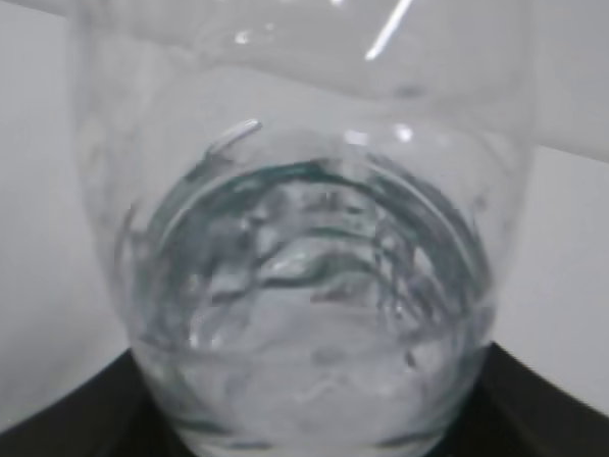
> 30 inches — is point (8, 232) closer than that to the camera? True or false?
true
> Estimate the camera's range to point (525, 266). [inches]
~14.6 inches
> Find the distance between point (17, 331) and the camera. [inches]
~11.2 inches
